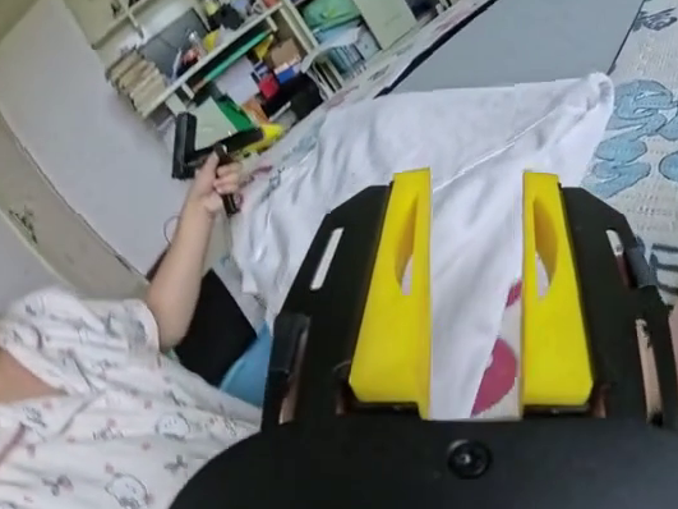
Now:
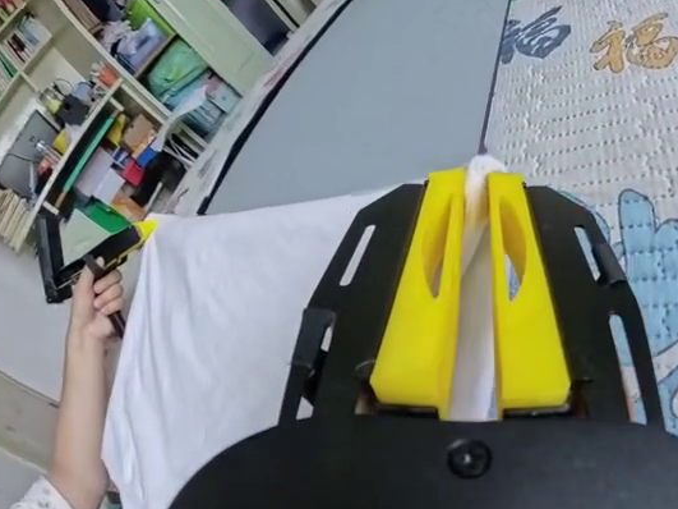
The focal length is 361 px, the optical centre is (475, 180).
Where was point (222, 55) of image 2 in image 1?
[374, 8]
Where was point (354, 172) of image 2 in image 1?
[532, 70]
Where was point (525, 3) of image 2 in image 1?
[654, 3]
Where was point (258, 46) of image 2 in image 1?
[406, 9]
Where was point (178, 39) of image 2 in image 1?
out of view
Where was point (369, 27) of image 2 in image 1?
[539, 2]
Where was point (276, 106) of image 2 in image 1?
[457, 39]
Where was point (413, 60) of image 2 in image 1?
[575, 23]
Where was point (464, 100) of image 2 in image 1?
[608, 44]
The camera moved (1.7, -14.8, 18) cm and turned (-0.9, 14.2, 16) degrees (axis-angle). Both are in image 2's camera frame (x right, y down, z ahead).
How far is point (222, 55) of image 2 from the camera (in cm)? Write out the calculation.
In image 1: (374, 8)
Lens distortion: too large to triangulate
Depth ≈ 191.0 cm
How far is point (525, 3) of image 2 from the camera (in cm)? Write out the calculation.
In image 1: (654, 3)
Lens distortion: too large to triangulate
Depth ≈ 32.8 cm
